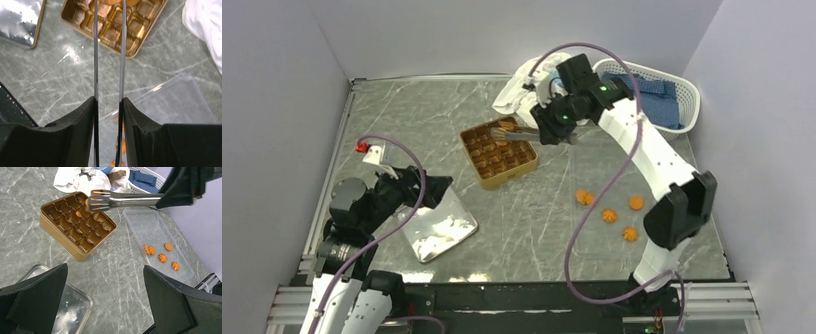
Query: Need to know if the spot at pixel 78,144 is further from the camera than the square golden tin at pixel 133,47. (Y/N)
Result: N
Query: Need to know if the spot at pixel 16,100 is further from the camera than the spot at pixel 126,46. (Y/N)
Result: Y
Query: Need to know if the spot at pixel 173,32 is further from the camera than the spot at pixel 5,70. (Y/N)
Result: N
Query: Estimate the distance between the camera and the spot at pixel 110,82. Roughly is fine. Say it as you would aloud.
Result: thirty-six centimetres
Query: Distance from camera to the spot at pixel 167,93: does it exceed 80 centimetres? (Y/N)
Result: N
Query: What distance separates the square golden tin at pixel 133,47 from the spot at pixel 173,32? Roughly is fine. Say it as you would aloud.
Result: ten centimetres
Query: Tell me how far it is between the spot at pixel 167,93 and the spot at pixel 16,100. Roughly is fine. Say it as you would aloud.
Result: forty-three centimetres
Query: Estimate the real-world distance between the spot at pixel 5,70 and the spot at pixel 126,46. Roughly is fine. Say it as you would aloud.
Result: thirty-four centimetres
